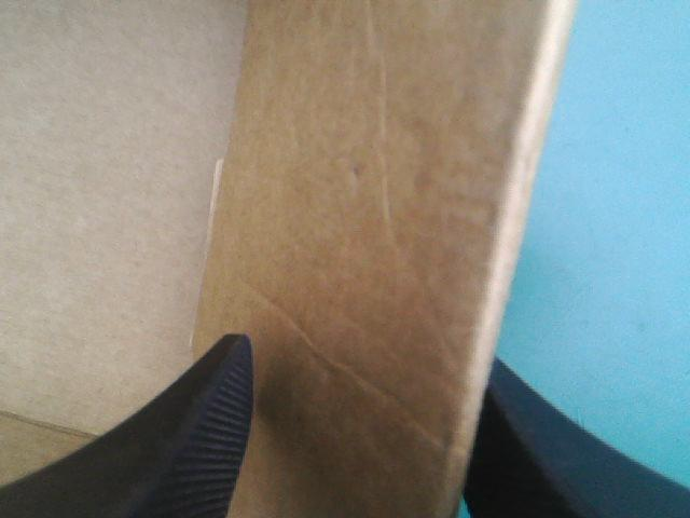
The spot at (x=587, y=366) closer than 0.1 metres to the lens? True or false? false
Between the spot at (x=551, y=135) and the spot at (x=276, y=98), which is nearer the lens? spot at (x=276, y=98)
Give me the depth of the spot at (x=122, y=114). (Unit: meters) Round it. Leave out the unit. 0.19
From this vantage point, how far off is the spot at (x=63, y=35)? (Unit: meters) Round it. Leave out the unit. 0.19
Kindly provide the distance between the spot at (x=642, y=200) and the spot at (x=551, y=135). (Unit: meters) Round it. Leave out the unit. 0.03
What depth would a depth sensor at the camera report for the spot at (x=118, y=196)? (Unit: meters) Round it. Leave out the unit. 0.19
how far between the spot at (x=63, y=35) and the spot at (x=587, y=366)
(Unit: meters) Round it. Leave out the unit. 0.21
